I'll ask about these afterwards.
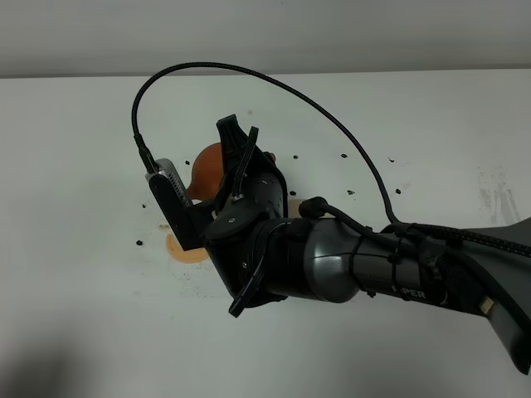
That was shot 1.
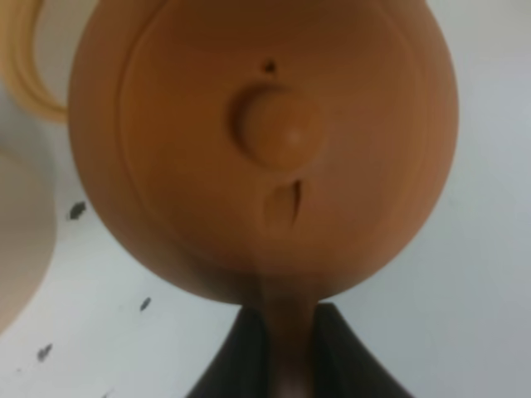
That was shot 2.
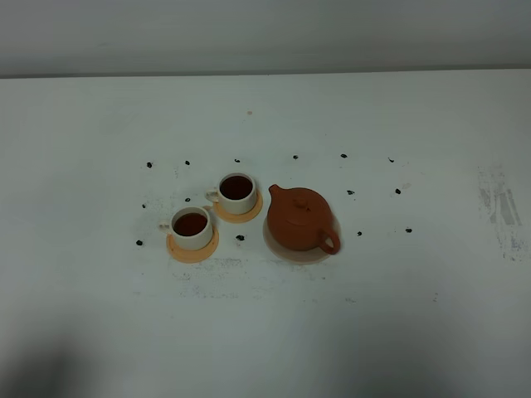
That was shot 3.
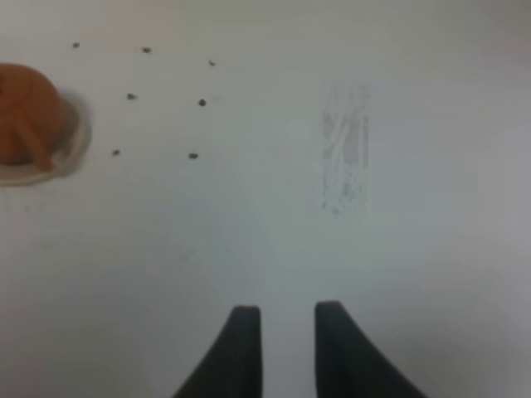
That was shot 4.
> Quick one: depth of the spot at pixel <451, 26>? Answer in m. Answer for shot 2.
about 0.394 meters
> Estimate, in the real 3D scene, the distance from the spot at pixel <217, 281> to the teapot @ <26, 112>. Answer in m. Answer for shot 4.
about 0.206 meters
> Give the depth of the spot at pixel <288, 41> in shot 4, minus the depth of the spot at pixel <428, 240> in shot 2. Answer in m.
0.088 meters
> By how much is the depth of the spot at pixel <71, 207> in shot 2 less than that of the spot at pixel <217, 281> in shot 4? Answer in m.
0.153 meters
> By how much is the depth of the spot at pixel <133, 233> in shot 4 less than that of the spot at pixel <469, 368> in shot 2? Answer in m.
0.072 meters
